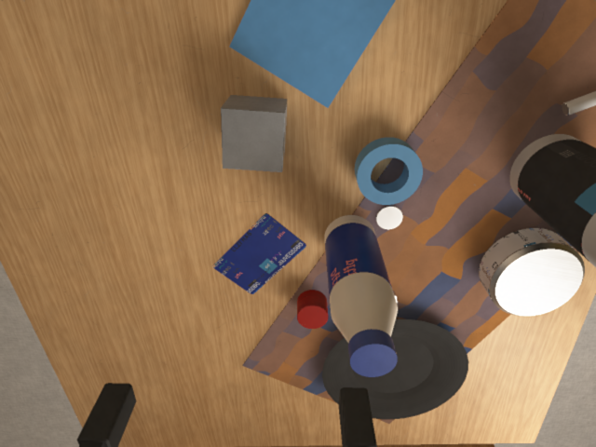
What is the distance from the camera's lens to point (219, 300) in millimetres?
429

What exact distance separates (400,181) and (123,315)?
33.0 cm

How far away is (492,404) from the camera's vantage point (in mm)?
507

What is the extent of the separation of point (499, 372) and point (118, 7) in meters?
0.538

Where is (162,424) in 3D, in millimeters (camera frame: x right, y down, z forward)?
(-183, 270, 536)

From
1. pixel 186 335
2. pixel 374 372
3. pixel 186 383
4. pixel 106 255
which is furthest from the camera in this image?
pixel 186 383

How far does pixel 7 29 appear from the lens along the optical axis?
11.91 inches

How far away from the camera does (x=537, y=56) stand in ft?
1.002

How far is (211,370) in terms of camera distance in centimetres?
48.3

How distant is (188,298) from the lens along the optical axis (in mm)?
429

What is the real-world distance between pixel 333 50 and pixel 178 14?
0.119 metres

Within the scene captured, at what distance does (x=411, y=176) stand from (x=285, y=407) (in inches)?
13.78

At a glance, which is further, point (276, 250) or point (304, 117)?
point (276, 250)

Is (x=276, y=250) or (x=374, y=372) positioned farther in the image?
(x=276, y=250)

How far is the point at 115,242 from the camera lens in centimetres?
39.5

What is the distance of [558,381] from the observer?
0.485m

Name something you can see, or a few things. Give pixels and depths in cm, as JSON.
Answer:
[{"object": "cylinder", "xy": [312, 309], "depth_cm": 39.9}, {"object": "coin", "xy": [389, 217], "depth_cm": 37.3}, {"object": "bottle", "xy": [360, 294], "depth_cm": 27.8}, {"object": "card", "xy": [259, 254], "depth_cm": 39.9}, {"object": "battery", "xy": [579, 103], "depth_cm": 31.3}, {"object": "tile", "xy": [309, 40], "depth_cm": 30.1}]

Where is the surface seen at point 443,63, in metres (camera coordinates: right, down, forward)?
(0.114, -0.125, 0.310)
